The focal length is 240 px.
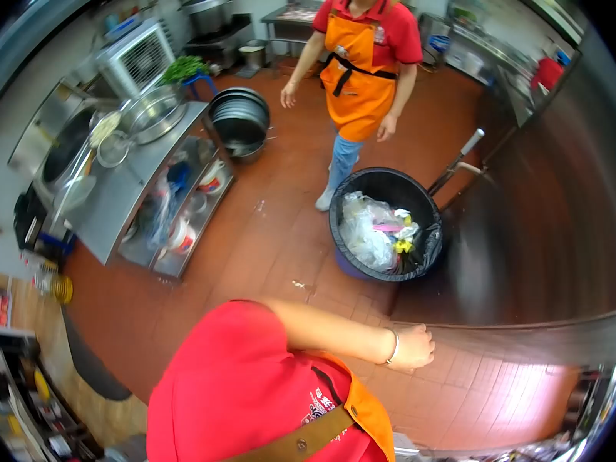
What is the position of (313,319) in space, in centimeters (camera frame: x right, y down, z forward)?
(1.0, 13.5, 34.3)

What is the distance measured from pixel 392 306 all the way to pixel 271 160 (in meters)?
1.32

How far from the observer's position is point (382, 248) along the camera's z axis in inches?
41.26

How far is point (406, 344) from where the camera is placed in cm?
33.1

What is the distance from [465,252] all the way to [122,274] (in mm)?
2208

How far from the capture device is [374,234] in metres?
1.09

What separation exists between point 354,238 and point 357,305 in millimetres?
502

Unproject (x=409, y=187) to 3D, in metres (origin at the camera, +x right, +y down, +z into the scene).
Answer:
(0.491, -0.209, 1.055)

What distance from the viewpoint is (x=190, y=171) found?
1.28m

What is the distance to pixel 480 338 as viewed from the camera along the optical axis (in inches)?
36.73

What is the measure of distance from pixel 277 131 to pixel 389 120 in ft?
3.65

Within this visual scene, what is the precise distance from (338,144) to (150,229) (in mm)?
1094

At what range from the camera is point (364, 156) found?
5.159 ft

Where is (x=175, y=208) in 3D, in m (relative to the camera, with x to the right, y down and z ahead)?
(-0.740, -0.130, 1.176)

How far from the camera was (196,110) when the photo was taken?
42.08 inches

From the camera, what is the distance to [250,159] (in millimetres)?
1671

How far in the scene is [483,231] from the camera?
883 millimetres

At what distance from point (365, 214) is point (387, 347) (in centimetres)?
83.8
